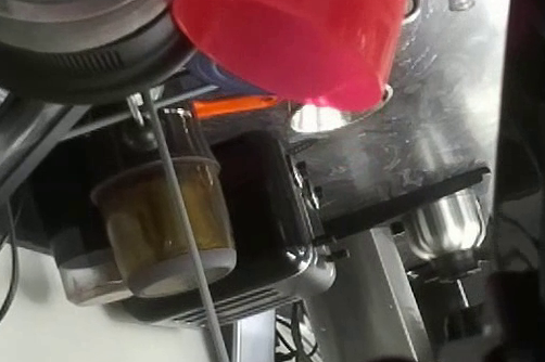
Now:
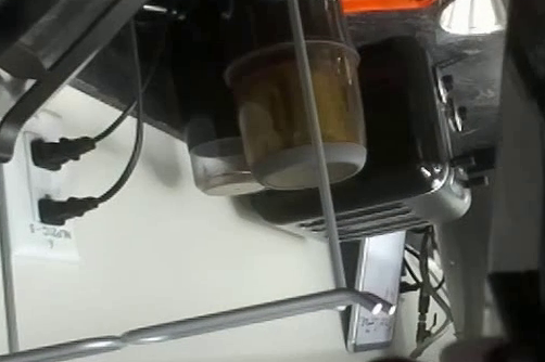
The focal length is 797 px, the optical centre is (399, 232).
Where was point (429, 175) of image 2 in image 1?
[294, 258]
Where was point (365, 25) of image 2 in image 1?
[219, 125]
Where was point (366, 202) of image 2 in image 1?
[236, 290]
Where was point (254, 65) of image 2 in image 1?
[120, 184]
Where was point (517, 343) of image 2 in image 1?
on the gripper
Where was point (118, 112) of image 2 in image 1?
out of view
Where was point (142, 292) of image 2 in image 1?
out of view
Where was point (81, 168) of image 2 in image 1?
out of view
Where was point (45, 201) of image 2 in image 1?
out of view
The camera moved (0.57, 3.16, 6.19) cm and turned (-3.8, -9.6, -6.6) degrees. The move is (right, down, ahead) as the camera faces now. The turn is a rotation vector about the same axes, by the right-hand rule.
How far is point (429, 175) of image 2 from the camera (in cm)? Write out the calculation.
Same point in image 1: (294, 258)
Lens distortion: small
Corrected for the turn = (294, 258) rotated by (3.8, 9.6, 6.6) degrees = (429, 201)
Shift in y = 201 - 175 = 26 px
Pixels from centre = 201 - 232 = -31 px
Depth = (focal length * move down - pixels from centre * move ahead) / shift = (797 * 3.16 - (-31) * 6.19) / 26 = (2518.52 - (-191.89)) / 26 = 2710.41 / 26 = 104.2 cm
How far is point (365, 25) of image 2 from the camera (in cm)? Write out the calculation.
Same point in image 1: (219, 125)
Lens distortion: small
Corrected for the turn = (219, 125) rotated by (3.8, 9.6, 6.6) degrees = (370, 61)
Shift in y = 61 - 25 = 36 px
Pixels from centre = 61 - 232 = -171 px
Depth = (focal length * move down - pixels from centre * move ahead) / shift = (797 * 3.16 - (-171) * 6.19) / 36 = (2518.52 - (-1058.49)) / 36 = 3577.01 / 36 = 99.4 cm
